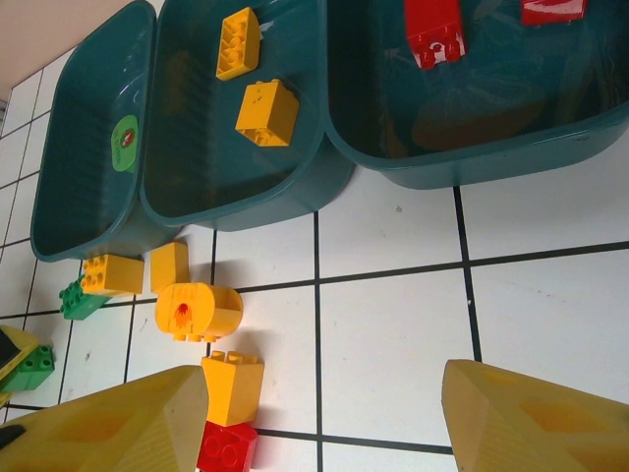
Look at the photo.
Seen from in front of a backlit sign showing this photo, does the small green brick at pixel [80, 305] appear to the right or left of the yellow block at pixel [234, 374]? left
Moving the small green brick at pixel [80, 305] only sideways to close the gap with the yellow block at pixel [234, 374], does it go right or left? right
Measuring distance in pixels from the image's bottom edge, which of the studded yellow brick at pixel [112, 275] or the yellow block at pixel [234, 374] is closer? the yellow block
